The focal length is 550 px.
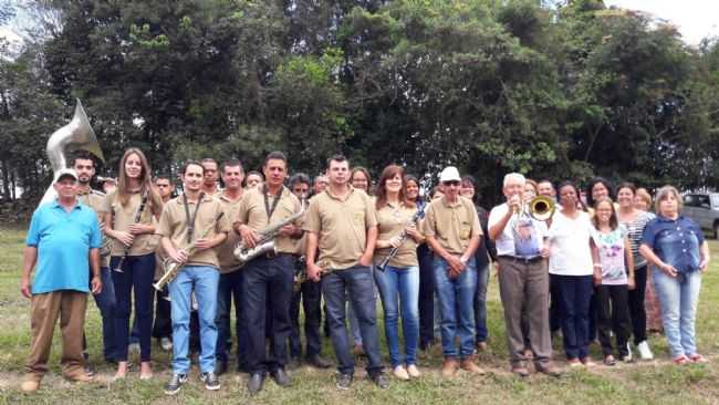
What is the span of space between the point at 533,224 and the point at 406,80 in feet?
50.9

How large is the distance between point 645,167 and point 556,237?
19.8 m

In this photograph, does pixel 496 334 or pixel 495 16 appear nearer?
pixel 496 334

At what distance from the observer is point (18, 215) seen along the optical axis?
2156 cm

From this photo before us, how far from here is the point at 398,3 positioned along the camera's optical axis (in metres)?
19.7

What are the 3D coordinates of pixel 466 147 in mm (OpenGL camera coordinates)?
(3781, 1939, -19500)

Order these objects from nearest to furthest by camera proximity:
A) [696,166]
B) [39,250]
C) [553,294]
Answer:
[39,250] → [553,294] → [696,166]

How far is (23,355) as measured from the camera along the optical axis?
18.4ft

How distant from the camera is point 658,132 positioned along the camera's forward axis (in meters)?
22.5

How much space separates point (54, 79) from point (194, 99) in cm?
604

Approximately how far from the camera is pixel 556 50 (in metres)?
19.9

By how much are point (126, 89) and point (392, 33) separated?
31.7 ft

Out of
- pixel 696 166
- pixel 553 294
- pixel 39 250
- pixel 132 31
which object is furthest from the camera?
pixel 696 166

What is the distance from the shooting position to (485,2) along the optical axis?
61.9ft

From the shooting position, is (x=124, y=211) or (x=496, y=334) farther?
(x=496, y=334)

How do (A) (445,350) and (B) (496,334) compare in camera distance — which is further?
(B) (496,334)

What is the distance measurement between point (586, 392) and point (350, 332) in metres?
2.49

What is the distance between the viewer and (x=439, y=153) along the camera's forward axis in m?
21.1

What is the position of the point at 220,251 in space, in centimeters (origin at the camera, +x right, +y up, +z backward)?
(-132, -47, -525)

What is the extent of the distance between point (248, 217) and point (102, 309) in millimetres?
1854

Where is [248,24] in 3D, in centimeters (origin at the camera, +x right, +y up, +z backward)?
(-363, 579, -1795)

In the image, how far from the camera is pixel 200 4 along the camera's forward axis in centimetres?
1788

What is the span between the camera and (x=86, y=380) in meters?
4.98
